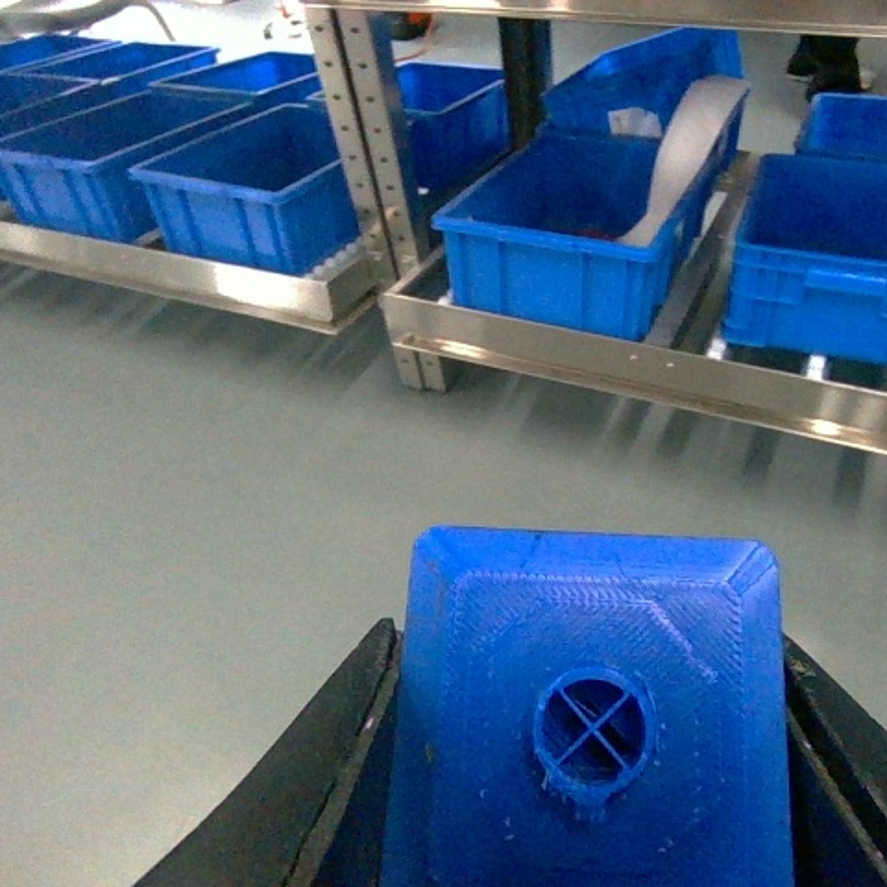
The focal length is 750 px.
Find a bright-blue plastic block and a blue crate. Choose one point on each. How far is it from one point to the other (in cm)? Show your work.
Bright-blue plastic block: at (588, 740), depth ≈ 7.7 cm
Blue crate: at (252, 194), depth ≈ 129.6 cm
Difference across the image ≈ 68.2 cm
Depth difference = 129.6 − 7.7 = 121.9 cm
Straight-line distance = √(difference across the image² + depth difference²) = √(68.2² + 121.9²) = 139.7 cm
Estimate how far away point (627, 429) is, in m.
1.55
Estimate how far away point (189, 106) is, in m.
1.85
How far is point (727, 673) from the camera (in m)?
0.08
